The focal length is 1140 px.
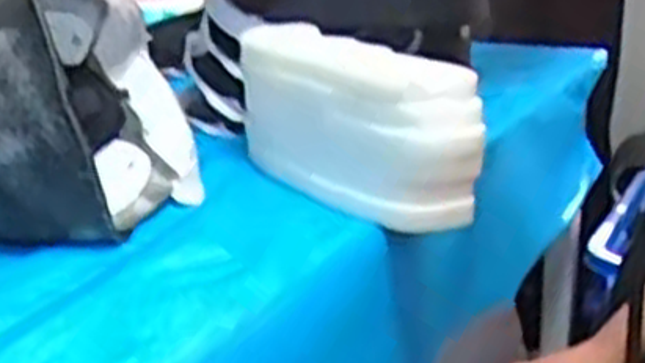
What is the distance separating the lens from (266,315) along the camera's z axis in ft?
2.23

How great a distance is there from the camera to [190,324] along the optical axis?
0.64 m

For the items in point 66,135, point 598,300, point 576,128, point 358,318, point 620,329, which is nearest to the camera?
point 66,135

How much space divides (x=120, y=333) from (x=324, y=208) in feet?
0.80

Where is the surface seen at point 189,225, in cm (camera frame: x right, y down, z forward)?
(-9.4, 3.1, 80.4)

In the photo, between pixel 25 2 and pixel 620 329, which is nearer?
pixel 25 2

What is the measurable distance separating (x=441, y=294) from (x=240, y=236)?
31.4 cm

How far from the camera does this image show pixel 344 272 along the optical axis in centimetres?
75.8

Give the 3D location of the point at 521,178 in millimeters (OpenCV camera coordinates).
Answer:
(219, -3, 1250)

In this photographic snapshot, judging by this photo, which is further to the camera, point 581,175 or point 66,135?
point 581,175

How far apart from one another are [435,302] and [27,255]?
397 mm

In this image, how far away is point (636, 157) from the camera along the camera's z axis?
1.84 metres

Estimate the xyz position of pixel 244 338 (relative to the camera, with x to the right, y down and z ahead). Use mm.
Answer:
(-46, 91, 665)

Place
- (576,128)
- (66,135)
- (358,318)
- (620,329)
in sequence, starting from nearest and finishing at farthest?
1. (66,135)
2. (358,318)
3. (620,329)
4. (576,128)

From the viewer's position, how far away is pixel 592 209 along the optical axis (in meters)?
1.56

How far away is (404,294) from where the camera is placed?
87.9 cm

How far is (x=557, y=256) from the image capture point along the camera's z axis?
1654 mm

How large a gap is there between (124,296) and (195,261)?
0.07 m

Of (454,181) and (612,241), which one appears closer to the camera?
(454,181)

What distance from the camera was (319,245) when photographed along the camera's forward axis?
0.73 meters

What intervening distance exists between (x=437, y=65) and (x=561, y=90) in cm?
58.3

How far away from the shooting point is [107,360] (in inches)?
23.00

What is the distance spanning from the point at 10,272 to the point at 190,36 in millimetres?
462
